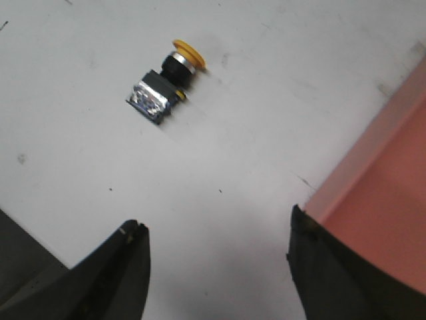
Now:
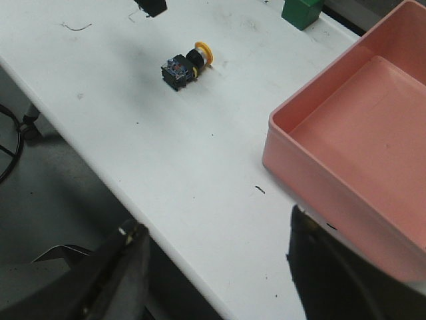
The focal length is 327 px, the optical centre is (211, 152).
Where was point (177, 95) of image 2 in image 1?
[160, 130]
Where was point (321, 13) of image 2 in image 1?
out of view
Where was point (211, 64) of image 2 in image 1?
[204, 66]
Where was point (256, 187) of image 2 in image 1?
hidden
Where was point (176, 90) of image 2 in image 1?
[157, 123]
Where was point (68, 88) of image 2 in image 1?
[3, 147]
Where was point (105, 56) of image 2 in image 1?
[42, 78]
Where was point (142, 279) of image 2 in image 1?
on the gripper
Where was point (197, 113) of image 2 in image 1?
[193, 157]
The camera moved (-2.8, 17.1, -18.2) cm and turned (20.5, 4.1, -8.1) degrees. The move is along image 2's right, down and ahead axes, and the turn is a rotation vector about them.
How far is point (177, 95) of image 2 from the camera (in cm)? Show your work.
Same point in image 1: (160, 130)
Lens distortion: small
With the camera's turn undone = (160, 130) rotated by (-20.5, -4.1, 8.1) degrees = (128, 241)
Parallax in y = 241 - 95 = 146 px
Pixels from centre = 241 - 152 = 89 px
Depth = (focal length * move down - pixels from centre * move ahead) / parallax = (327 * 17.1 - 89 * (-18.2)) / 146 = (5591.7 - (-1619.8)) / 146 = 7211.5 / 146 = 49.4 cm
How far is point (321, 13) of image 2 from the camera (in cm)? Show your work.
Same point in image 1: out of view, so can't triangulate
Depth by eye: about 59.4 cm
